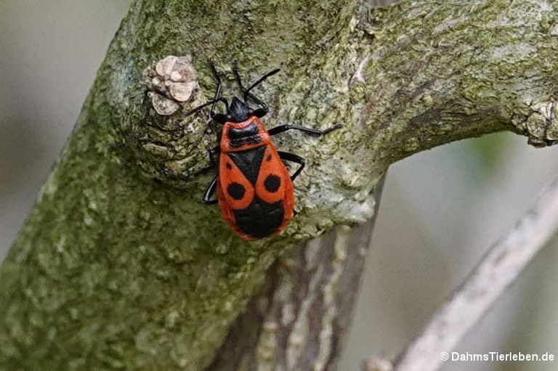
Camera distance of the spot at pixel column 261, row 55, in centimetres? 6.8
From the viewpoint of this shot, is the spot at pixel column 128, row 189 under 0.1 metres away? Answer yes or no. yes
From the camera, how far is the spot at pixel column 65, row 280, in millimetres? 79
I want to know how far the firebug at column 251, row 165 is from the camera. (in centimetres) 8.0
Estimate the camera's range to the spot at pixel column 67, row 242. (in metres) 0.078
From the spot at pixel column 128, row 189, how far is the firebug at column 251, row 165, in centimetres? 1.0
